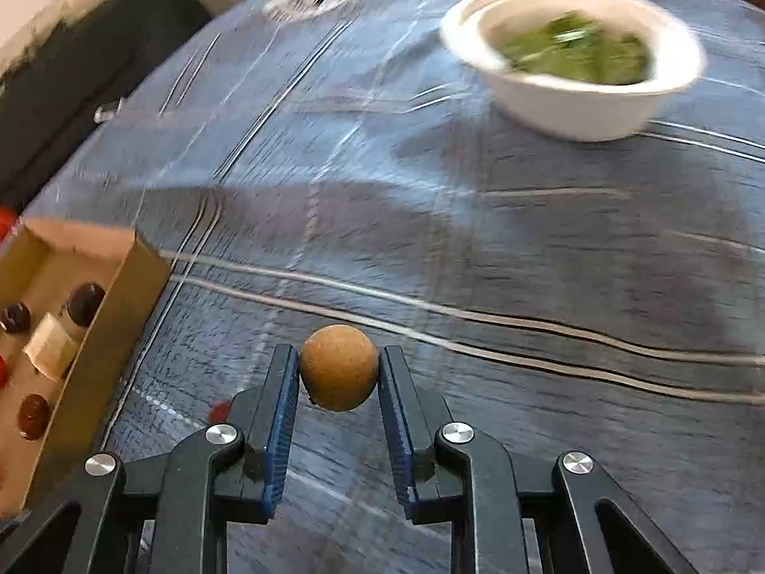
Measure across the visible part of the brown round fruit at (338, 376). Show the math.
Physical span ≈ 2.6 cm
Edge pixels: (338, 324), (338, 411)
Apparent span = 411 − 324 = 87 px
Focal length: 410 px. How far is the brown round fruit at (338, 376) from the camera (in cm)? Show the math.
Depth = focal length × physical span ÷ apparent span = 410 × 2.6 ÷ 87 = 12.3 cm
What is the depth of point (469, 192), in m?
0.189
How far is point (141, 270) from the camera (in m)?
0.212
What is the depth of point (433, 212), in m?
0.185
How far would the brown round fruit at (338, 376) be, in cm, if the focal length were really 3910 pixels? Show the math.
Depth = focal length × physical span ÷ apparent span = 3910 × 2.6 ÷ 87 = 116.9 cm
